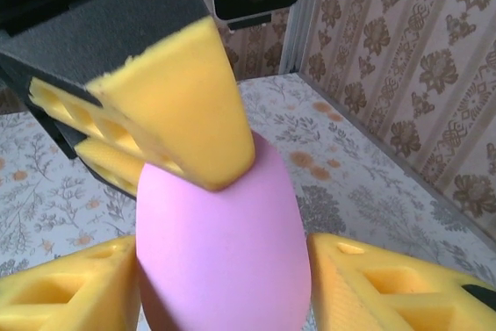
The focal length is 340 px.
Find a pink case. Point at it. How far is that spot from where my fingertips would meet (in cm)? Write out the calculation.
Where the fingertips would meet: pixel (226, 250), depth ≈ 9.3 cm
Pink case: pixel (222, 255), depth ≈ 7.6 cm
Forward = object depth - fingertip depth = 7.6 - 9.3 = -1.7 cm
Right of the fingertips ≈ -0.1 cm
Down from the fingertips ≈ -0.5 cm
Distance = √(forward² + right² + down²) = √((-1.7)² + (-0.1)² + (-0.5)²) = 1.8 cm
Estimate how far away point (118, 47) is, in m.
0.081
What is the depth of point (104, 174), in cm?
12.7
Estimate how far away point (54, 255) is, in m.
0.415
